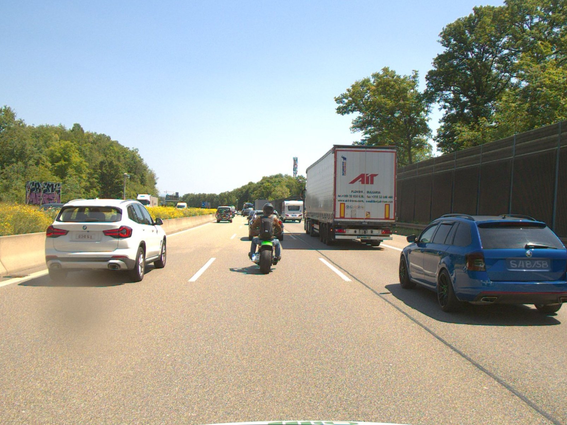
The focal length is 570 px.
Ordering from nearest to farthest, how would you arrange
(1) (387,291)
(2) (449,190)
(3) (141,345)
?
1. (3) (141,345)
2. (1) (387,291)
3. (2) (449,190)

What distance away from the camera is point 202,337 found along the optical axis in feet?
22.6

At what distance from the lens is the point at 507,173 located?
2754 centimetres

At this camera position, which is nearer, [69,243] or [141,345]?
[141,345]

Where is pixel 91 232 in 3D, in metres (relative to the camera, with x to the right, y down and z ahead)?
(-3.52, 0.35, 10.50)

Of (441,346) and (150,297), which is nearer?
(441,346)

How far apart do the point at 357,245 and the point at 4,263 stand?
15954 mm

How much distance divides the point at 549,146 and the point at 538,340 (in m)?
19.1

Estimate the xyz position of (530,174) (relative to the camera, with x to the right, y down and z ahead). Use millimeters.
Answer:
(10852, -1614, 25180)

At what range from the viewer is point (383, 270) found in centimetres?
1500

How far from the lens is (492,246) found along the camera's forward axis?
7900 mm

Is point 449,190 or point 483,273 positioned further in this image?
point 449,190

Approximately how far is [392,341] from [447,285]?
265cm

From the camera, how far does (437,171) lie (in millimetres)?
38283

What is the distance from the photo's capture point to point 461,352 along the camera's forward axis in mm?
6243

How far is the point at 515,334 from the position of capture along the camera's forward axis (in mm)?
7263

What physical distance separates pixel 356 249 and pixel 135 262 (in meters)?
13.0

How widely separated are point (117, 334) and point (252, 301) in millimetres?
3082

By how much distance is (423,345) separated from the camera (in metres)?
6.57

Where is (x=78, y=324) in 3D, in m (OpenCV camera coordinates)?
(-2.74, 1.43, 7.65)

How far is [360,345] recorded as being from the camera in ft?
21.5

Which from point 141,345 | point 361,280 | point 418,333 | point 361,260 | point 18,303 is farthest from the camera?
point 361,260

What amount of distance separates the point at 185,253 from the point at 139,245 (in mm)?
8565
